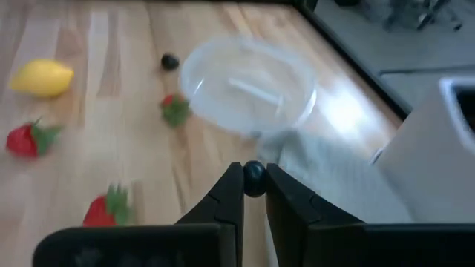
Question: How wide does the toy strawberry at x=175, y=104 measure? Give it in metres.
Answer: Somewhere near 0.04 metres.

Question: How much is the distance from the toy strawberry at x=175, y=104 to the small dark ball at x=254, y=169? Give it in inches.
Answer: approx 8 inches

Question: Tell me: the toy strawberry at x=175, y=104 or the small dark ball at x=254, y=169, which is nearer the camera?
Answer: Going with the small dark ball.

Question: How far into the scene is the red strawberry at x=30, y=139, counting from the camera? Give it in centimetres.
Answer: 23 centimetres, roughly.

